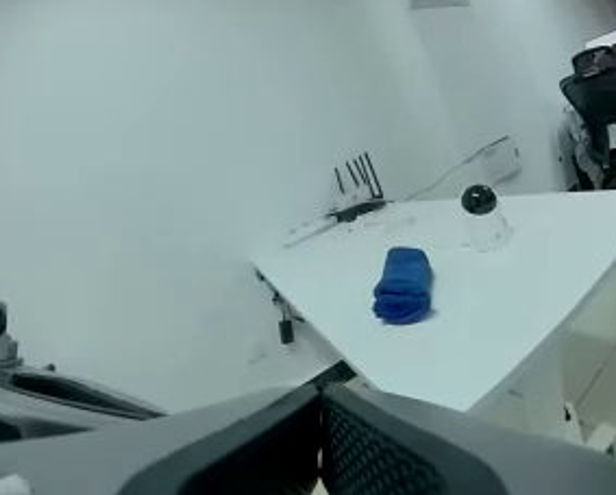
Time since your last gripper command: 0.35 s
- Let me know the depth of the spot at pixel (x=240, y=70). [centimeters] Leave out the unit.
= 131
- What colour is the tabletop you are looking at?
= The tabletop is white.
- For this image, is the camera closer to the spot at pixel (x=510, y=177) or not, when compared with the cloth at pixel (x=403, y=284)?
= No
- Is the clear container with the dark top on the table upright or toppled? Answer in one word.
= Upright
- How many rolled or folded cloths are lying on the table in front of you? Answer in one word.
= One
- How far do you reckon the spot at pixel (x=144, y=18) is from the cloth at pixel (x=403, y=284)? [centimeters] Leave out the unit.
= 149
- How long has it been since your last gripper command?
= It has been 0.35 s since my last gripper command.
